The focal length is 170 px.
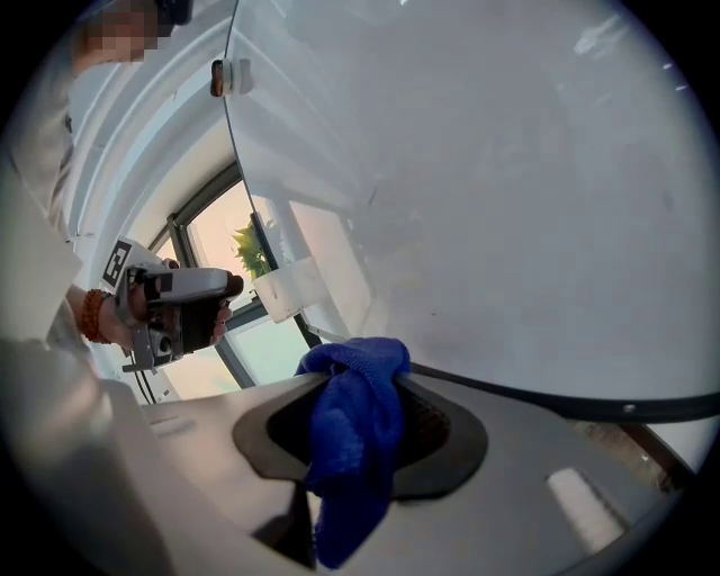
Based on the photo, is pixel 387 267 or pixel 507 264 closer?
pixel 507 264

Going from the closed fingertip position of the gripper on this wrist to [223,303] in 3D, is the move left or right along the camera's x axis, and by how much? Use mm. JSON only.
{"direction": "left", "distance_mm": 157}

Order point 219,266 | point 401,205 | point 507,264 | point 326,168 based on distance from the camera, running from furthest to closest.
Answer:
point 219,266 → point 326,168 → point 401,205 → point 507,264

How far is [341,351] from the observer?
0.316 feet

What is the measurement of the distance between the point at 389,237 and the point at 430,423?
10.7 cm

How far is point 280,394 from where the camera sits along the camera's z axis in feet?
0.230

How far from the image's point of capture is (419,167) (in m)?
0.072

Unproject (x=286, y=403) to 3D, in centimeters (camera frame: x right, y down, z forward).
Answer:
(-3.3, 5.1, 6.4)

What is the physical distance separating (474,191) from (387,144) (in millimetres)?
53

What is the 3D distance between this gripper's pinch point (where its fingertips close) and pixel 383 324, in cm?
6.5

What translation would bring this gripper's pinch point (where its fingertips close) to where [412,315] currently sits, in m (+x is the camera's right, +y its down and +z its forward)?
(0.046, -0.032, 0.020)

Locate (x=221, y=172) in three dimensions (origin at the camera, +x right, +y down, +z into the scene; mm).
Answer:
(-887, -731, 769)

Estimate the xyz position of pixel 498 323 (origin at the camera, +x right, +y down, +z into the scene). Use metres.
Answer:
(0.075, 0.019, 0.077)

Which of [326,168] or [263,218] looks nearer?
[326,168]

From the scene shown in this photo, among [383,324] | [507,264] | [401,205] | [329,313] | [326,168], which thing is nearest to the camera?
[507,264]

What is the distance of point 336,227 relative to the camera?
0.480 ft

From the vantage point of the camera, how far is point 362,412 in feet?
0.256

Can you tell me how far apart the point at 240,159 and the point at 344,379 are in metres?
0.486

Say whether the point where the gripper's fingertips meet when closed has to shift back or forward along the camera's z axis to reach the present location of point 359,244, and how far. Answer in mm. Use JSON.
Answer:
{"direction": "forward", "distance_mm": 28}

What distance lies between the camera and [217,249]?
872mm

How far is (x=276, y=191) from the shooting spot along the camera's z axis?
0.212m

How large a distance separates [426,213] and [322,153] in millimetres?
100

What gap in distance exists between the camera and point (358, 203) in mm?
114

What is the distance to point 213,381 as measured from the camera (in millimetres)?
1027

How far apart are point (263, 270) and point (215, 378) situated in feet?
4.265

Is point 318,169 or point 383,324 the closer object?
point 318,169
